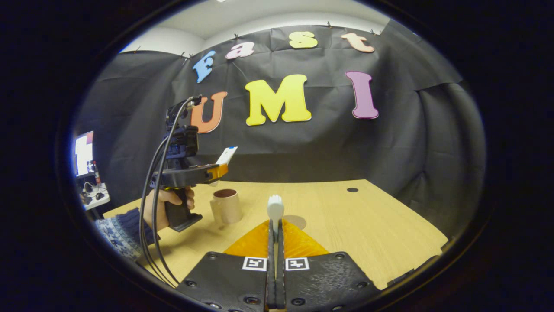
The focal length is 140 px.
- Need to know the nearer one: pixel <168, 101> or pixel <329, 65>.
- pixel <329, 65>
- Looking at this photo, what's the depth of pixel <197, 204>? Round it.
- around 46 centimeters
- Pixel <187, 78> is how far from the camera? Round it.
- around 79 centimeters
- Identify whichever of pixel <329, 229> and pixel <262, 173> lies farther from the camera.
- pixel <262, 173>
- depth of pixel <179, 95>
Round it.
- around 79 centimeters
